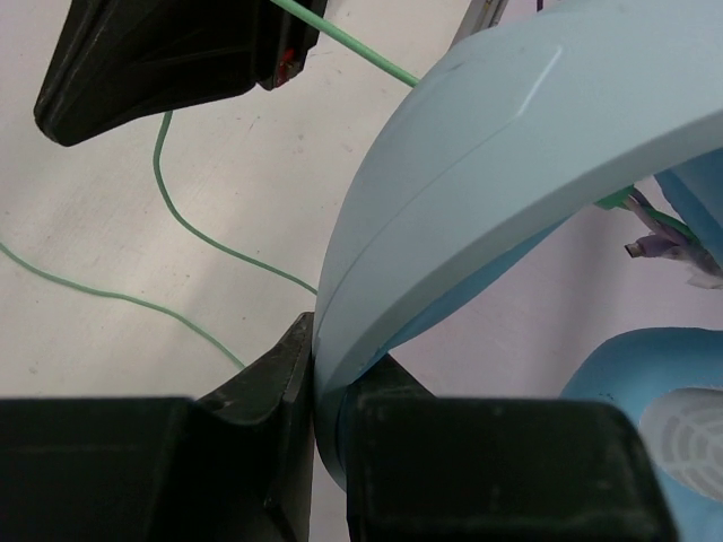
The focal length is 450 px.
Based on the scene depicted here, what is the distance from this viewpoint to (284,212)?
1.505 ft

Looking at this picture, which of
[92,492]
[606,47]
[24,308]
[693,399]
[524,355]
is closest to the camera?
[92,492]

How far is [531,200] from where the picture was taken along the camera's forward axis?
6.2 cm

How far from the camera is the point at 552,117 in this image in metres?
0.07

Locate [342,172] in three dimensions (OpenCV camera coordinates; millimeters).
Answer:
(-11, -113, 489)

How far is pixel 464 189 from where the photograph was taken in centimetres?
7.1

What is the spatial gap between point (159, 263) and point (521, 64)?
396 mm

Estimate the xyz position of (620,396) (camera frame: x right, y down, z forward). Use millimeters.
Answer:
(102, 46, 168)

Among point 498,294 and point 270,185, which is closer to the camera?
point 270,185

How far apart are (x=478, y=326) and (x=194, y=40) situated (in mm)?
419

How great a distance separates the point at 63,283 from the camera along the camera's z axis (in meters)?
0.38

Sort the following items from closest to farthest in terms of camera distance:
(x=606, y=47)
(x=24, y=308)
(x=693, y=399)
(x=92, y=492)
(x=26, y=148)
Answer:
(x=92, y=492) → (x=606, y=47) → (x=693, y=399) → (x=24, y=308) → (x=26, y=148)

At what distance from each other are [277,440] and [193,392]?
373mm

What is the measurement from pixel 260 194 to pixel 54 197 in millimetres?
184

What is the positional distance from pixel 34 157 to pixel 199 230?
15.7 centimetres

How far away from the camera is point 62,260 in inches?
15.24

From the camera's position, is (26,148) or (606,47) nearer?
(606,47)

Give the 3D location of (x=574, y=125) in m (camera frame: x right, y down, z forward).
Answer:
(0.032, -0.021, 0.063)

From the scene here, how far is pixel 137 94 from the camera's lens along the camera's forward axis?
163 mm

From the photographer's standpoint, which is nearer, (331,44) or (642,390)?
(642,390)

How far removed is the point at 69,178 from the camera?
0.40 metres

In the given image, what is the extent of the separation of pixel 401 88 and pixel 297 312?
30.1 cm

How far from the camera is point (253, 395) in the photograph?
0.248 feet
